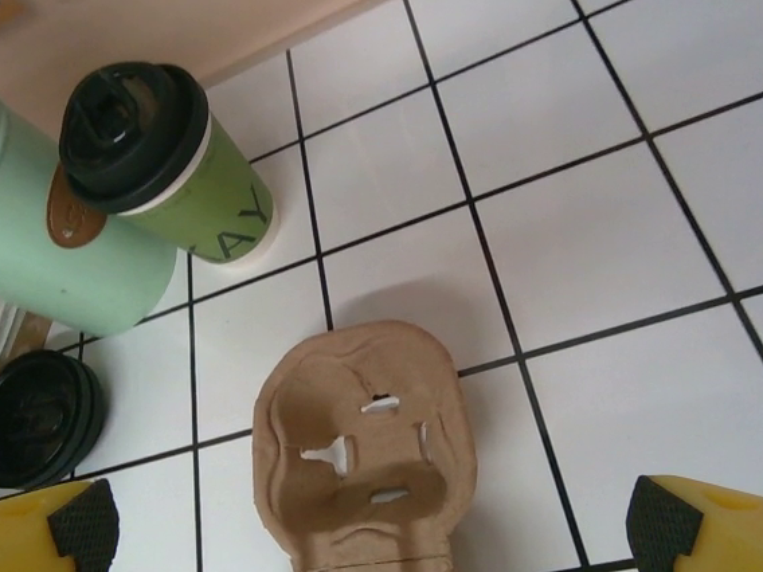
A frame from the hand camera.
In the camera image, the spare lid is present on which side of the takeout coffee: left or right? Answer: Left.
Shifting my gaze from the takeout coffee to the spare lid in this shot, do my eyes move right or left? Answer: Left.
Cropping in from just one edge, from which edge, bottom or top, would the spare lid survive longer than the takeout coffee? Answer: Top.
